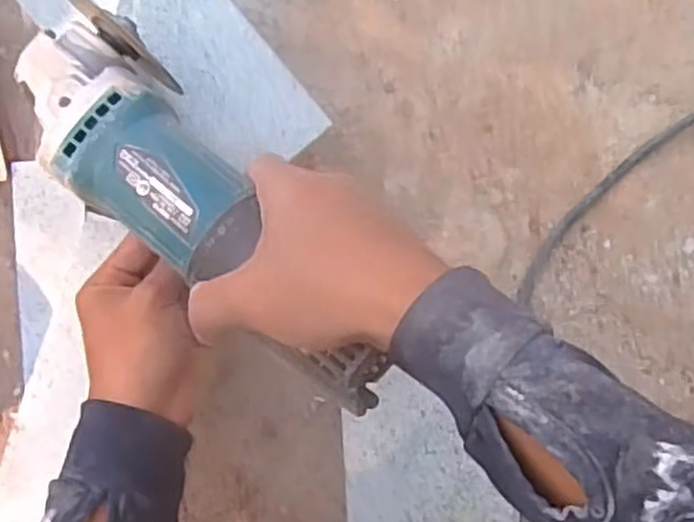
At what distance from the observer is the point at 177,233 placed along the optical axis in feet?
1.132

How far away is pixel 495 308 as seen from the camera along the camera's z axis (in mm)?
271

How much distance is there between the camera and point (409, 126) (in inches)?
19.50

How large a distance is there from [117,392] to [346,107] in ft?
0.765

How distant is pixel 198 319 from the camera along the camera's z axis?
0.331 meters

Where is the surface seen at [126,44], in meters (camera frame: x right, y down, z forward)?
(-0.118, -0.115, 0.396)

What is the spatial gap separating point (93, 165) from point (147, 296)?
81 mm

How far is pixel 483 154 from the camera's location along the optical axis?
1.627ft

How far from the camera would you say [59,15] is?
44.2 cm

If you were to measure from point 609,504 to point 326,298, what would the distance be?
4.74 inches

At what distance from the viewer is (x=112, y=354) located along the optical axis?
1.261 ft

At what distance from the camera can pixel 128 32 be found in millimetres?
398

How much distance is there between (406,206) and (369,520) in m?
0.195

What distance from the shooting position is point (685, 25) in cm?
49.7

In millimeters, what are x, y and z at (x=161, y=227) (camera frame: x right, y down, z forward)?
(-87, -16, 348)

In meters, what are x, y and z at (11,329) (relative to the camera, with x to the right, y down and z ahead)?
(-0.221, 0.044, 0.490)
